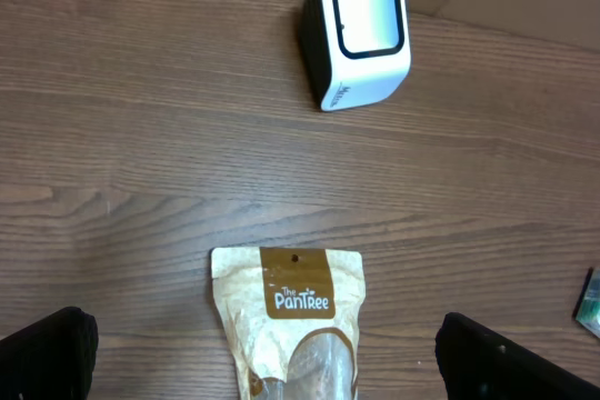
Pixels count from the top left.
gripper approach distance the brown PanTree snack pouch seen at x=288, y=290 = 7 inches
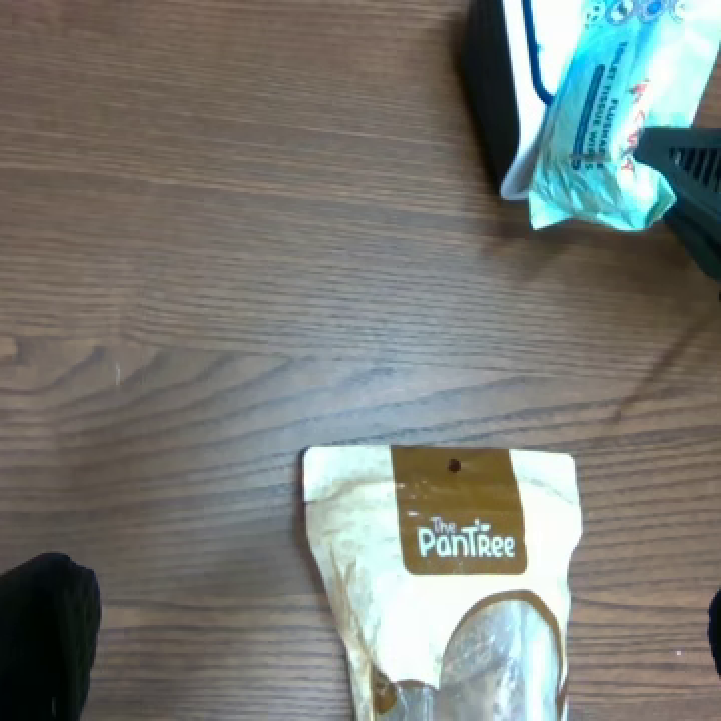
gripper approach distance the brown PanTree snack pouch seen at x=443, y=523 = 7 inches
